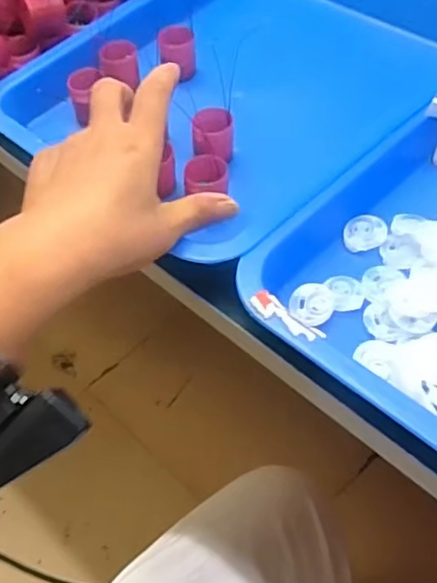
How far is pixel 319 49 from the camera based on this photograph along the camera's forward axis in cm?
55.0

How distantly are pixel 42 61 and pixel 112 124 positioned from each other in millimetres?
192

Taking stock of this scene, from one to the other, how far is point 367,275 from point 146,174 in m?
0.152

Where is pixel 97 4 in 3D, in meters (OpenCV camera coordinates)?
(-0.107, -0.241, 0.539)

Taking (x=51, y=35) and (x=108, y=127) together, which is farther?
(x=51, y=35)

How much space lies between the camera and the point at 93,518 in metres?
1.001

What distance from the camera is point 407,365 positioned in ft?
1.088

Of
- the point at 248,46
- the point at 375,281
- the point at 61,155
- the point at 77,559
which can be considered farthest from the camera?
the point at 77,559

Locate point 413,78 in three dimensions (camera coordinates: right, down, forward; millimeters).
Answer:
(147, -159, 509)

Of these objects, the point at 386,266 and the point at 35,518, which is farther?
the point at 35,518

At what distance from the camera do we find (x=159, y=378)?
3.964ft

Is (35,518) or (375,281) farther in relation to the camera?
(35,518)

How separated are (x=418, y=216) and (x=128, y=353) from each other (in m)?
0.949

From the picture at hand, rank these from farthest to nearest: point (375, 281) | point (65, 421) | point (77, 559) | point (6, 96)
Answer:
point (77, 559) → point (6, 96) → point (375, 281) → point (65, 421)

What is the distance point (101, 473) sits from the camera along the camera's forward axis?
3.409 ft

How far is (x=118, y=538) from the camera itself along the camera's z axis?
986 mm

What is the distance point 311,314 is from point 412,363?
0.064 m

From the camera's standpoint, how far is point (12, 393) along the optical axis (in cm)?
28.3

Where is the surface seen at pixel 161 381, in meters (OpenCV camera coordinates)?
(-0.120, 0.192, 1.203)

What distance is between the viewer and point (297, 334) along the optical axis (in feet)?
1.057

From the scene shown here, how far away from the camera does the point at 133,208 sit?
0.313 metres

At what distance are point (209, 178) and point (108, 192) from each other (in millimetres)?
110

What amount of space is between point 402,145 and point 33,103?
285 millimetres
